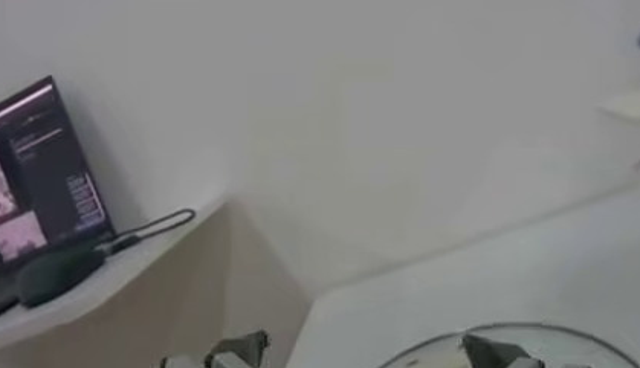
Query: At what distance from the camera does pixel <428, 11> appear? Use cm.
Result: about 64.4 centimeters
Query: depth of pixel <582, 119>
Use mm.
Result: about 631 millimeters
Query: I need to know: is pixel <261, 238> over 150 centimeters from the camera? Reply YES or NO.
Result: NO
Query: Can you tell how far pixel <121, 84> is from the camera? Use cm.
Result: about 76.2 centimeters
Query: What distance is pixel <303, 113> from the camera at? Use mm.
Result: about 713 millimeters
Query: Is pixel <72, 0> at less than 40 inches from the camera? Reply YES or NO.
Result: YES
